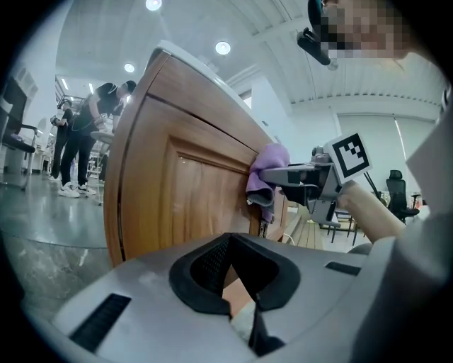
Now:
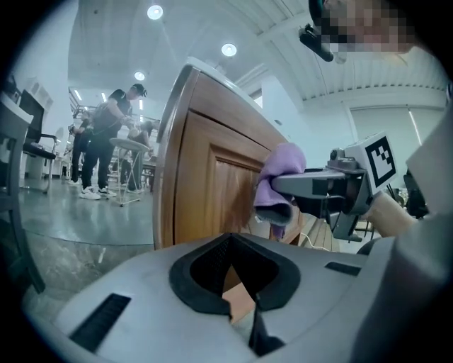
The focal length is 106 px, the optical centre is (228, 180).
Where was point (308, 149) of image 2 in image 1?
[294, 151]
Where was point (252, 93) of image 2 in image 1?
[242, 94]
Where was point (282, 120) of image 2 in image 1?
[268, 121]
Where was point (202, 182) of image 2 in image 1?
[158, 183]
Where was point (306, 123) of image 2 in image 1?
[292, 126]
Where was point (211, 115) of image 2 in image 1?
[176, 101]
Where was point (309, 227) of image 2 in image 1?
[292, 227]
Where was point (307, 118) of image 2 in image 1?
[294, 121]
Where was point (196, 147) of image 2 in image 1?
[151, 139]
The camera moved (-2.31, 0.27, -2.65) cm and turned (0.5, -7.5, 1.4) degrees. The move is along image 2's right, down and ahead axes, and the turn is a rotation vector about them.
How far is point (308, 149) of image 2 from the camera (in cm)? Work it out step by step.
Match in image 1: (294, 151)
Lens distortion: too large to triangulate
Depth by eye ≈ 200.3 cm
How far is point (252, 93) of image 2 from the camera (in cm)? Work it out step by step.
Match in image 1: (242, 94)
Lens distortion: too large to triangulate
Depth by eye ≈ 380.8 cm
